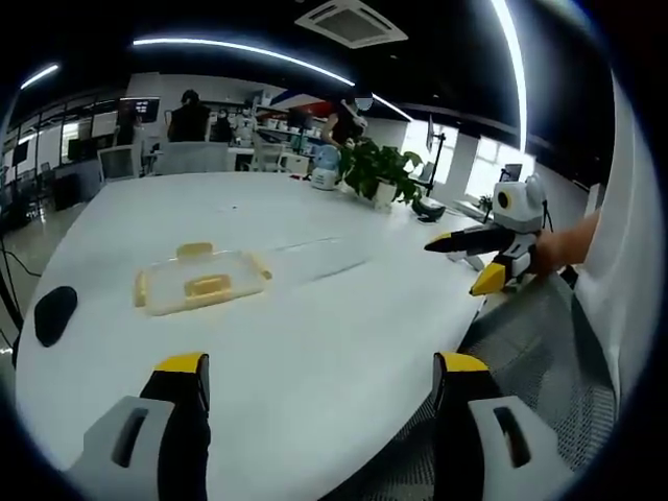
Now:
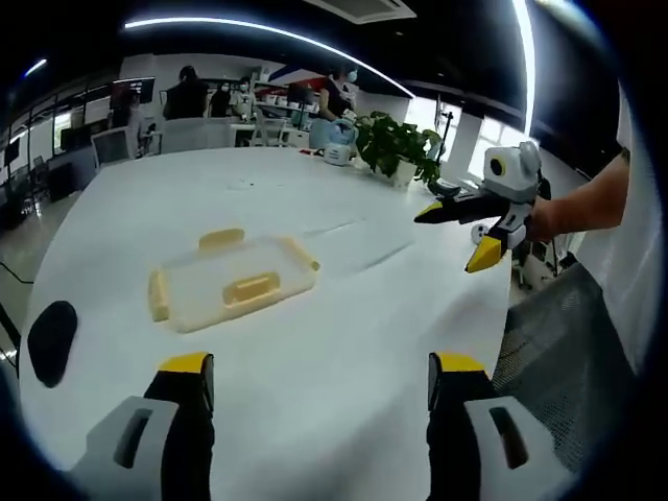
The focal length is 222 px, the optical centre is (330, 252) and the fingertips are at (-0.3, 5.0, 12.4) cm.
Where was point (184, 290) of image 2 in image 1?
[160, 287]
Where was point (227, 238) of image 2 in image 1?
[199, 250]
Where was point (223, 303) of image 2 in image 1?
[185, 295]
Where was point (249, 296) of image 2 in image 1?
[204, 292]
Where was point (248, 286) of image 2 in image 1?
[202, 284]
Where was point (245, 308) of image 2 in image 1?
[202, 301]
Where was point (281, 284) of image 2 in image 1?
[231, 285]
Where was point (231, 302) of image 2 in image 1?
[190, 295]
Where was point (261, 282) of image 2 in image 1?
[213, 281]
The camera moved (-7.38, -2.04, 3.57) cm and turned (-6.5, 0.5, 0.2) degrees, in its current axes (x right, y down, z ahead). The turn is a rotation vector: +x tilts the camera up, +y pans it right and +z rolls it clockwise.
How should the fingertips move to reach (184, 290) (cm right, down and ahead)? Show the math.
In image 1: (160, 287)
Lens distortion: too large to triangulate
Depth by eye ≈ 20.0 cm
Right of the camera ≈ -15.8 cm
Down from the camera ≈ 4.1 cm
Offset = (right, down, depth) − fingertips = (-15.8, 4.1, 20.0) − (-0.3, 5.0, 12.4) = (-15.5, -0.9, 7.6) cm
Between the fingers? no
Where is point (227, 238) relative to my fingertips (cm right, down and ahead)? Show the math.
In image 1: (199, 250)
Lens distortion: too large to triangulate
Depth by eye ≈ 25.2 cm
Right of the camera ≈ -12.7 cm
Down from the camera ≈ -1.8 cm
Offset = (right, down, depth) − fingertips = (-12.7, -1.8, 25.2) − (-0.3, 5.0, 12.4) = (-12.4, -6.8, 12.8) cm
Between the fingers? no
